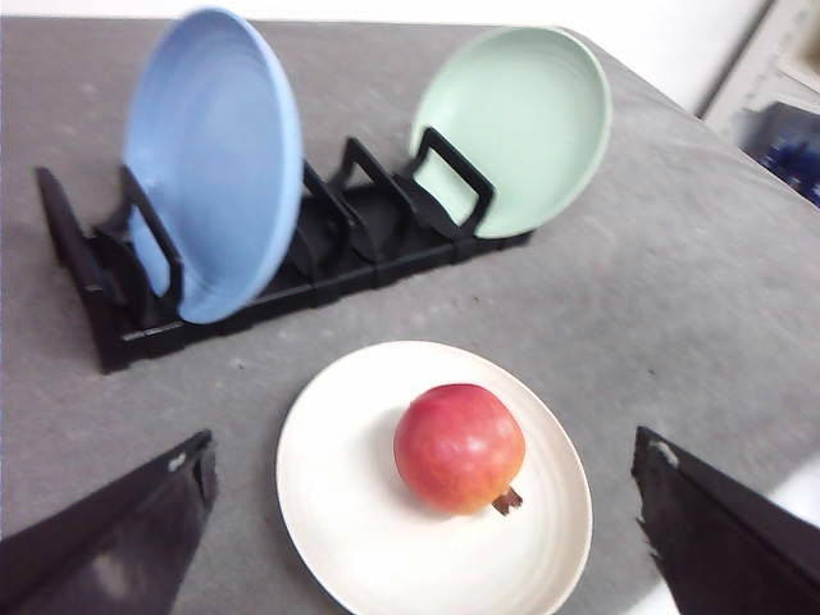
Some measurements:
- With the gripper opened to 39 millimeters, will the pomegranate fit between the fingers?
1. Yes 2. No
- 2
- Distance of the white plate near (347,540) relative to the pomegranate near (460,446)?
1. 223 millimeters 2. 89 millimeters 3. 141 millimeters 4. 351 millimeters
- 2
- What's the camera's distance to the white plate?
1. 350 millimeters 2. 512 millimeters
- 1
